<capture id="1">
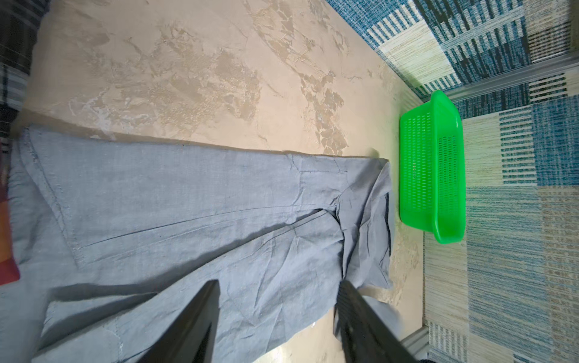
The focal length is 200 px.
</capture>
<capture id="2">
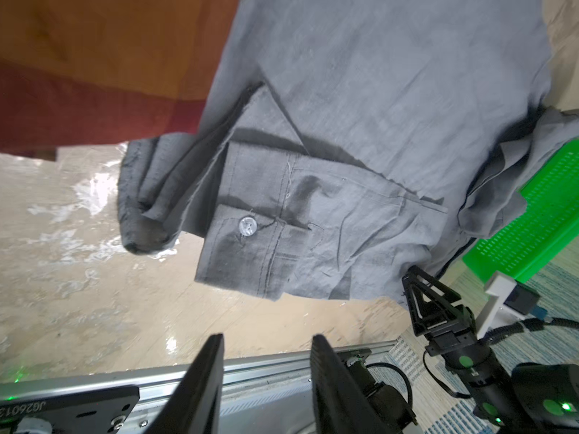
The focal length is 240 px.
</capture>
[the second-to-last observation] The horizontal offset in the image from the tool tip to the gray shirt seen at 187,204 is 10.4 cm to the left.
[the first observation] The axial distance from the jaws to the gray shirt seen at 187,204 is 14.1 cm.
